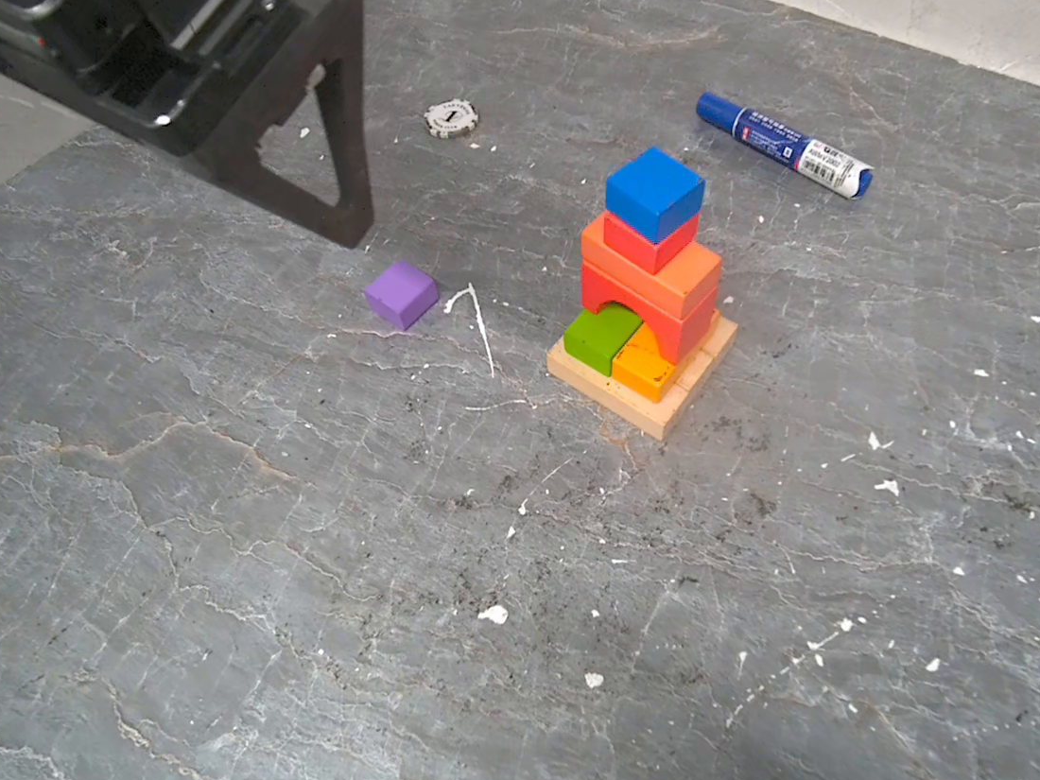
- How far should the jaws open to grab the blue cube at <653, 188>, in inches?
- 1.4in
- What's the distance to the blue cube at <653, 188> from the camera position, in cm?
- 26.4cm
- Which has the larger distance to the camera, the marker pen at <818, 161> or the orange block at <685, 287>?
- the marker pen
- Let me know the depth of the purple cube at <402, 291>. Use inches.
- 14.3in
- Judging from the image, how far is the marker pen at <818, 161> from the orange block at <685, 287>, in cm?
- 19.9cm
